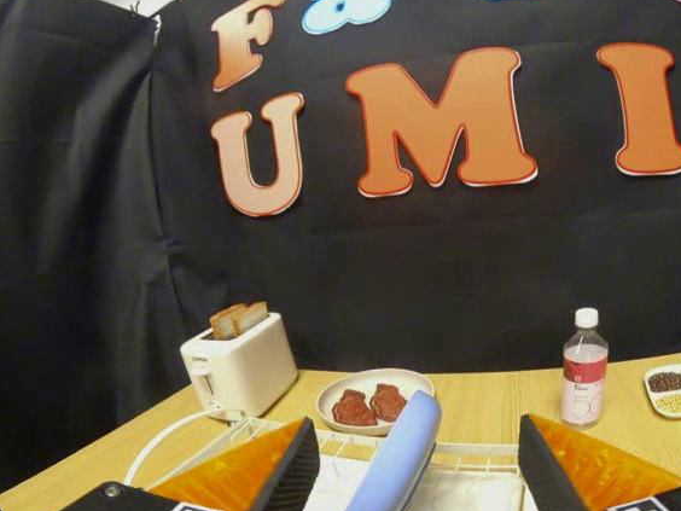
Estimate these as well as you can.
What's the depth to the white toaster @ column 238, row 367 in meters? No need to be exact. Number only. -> 0.58
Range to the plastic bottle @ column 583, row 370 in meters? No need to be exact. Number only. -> 0.39
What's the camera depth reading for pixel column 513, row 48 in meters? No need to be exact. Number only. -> 0.60
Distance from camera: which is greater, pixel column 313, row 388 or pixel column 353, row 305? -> pixel column 353, row 305
